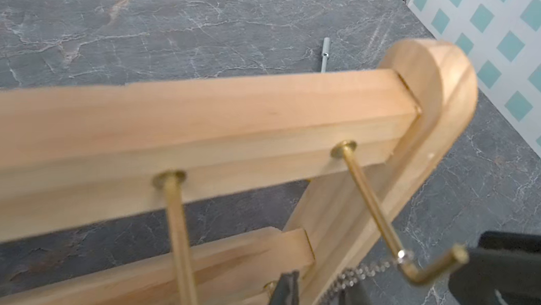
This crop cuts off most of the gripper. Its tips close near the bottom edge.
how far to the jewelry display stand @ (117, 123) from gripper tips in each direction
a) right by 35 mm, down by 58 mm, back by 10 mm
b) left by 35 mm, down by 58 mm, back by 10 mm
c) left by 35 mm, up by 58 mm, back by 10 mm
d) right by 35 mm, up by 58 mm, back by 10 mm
c
